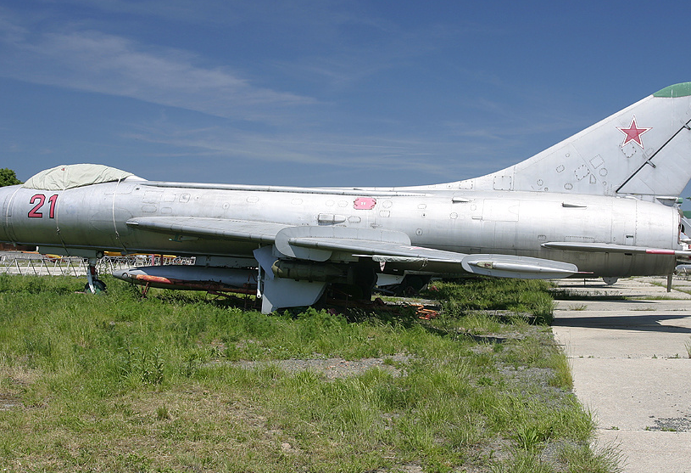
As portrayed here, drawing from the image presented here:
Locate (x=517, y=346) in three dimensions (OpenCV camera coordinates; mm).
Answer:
(2844, 1826, 9908)

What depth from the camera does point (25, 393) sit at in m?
6.50

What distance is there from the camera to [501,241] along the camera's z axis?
41.2 ft

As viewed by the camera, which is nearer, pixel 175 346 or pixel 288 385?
pixel 288 385

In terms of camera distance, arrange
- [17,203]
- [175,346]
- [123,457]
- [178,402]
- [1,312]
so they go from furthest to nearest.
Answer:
[17,203]
[1,312]
[175,346]
[178,402]
[123,457]

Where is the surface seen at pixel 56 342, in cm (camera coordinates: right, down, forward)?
(-424, 156, 863)

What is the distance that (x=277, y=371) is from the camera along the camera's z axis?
756 centimetres

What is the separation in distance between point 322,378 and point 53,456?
341 centimetres

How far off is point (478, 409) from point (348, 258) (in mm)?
5808

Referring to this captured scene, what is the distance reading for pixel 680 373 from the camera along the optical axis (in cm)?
818

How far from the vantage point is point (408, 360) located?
888cm

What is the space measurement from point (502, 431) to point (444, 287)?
17533 mm

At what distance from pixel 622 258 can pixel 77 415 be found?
36.3 feet

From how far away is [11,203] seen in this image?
46.7 feet

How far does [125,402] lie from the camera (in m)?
6.25

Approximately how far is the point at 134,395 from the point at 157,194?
8.20 m

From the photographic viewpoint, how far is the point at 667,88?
13464mm

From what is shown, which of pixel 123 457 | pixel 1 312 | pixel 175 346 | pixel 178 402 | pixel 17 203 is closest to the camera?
pixel 123 457

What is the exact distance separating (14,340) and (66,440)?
4571 mm

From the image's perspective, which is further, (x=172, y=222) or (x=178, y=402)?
(x=172, y=222)

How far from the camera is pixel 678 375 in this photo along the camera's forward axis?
8.03 meters

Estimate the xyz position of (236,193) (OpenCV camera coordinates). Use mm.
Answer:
(-2549, -1003, 13853)

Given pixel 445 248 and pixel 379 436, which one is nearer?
pixel 379 436
